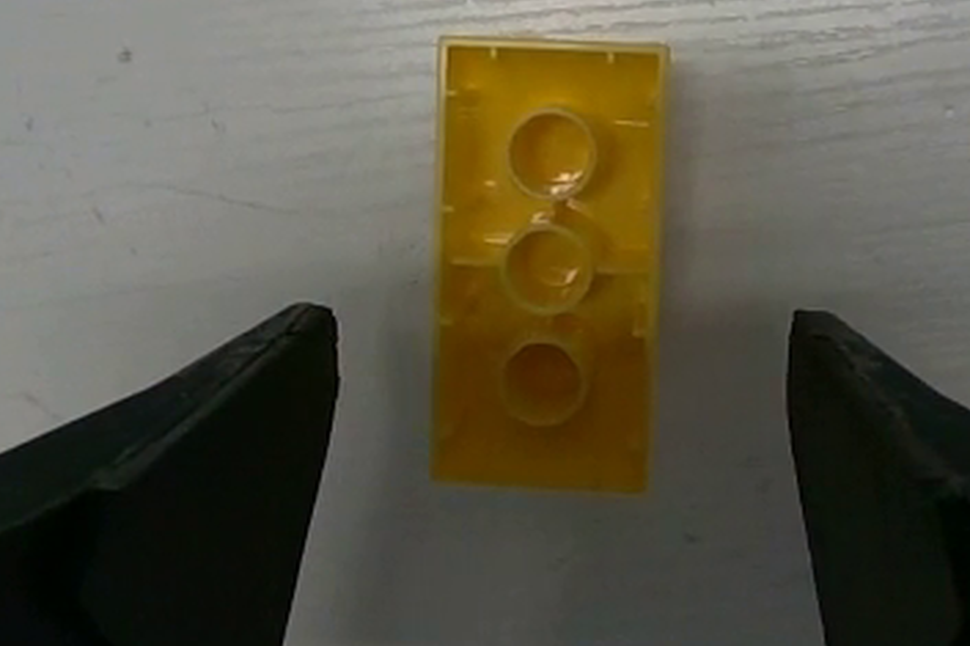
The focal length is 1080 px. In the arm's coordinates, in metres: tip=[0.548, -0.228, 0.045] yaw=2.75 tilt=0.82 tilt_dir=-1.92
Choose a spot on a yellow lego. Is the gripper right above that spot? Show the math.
Yellow lego: at (550, 125)
Going straight down, the gripper lands at: (557, 329)
Error right in the image ≈ -0.001 m
Error up in the image ≈ 0.029 m
Image right, in the arm's axes = (cos(yaw), sin(yaw)) = (cos(2.75), sin(2.75)) = (-0.924, 0.382)
Image up, in the arm's axes = (-sin(yaw), cos(yaw)) = (-0.382, -0.924)
Move = error right × image right + error up × image up = -0.001 × (-0.924, 0.382) + 0.029 × (-0.382, -0.924) = (-0.010, -0.027) m
Goal = tip + move = (0.548, -0.228) + (-0.010, -0.027) = (0.538, -0.255) m
Length of the move = √((-0.010)² + (-0.027)²) = 0.029 m
Lined up (within 0.02 m)? 0.029 ≥ 0.02, so no
